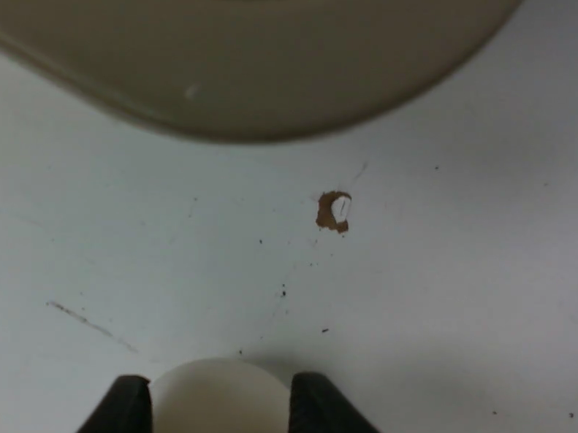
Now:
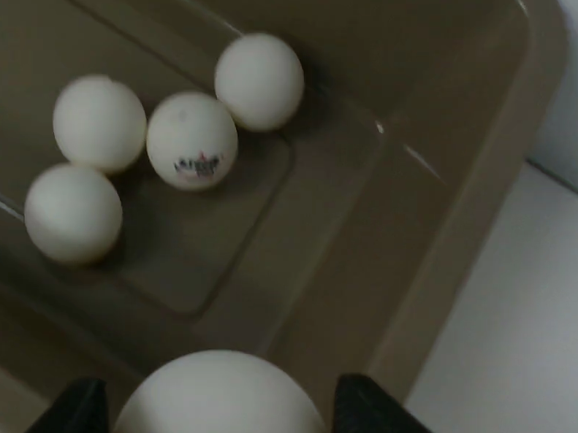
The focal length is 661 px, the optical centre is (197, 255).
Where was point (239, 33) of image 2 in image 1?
out of view
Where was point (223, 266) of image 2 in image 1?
out of view
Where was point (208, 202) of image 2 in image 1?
out of view
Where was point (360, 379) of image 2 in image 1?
on the gripper
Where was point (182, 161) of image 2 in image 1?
out of view
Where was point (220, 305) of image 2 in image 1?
out of view
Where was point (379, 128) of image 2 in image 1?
out of view
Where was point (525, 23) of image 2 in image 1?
out of view
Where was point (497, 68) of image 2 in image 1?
out of view
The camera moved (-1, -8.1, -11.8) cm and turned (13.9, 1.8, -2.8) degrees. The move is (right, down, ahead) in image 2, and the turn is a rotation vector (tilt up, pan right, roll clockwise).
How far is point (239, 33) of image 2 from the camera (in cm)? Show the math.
Match in image 1: out of view, so can't triangulate
Estimated depth ≈ 31.8 cm
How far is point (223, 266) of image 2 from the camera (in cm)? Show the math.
Match in image 1: out of view, so can't triangulate
Estimated depth ≈ 29.3 cm
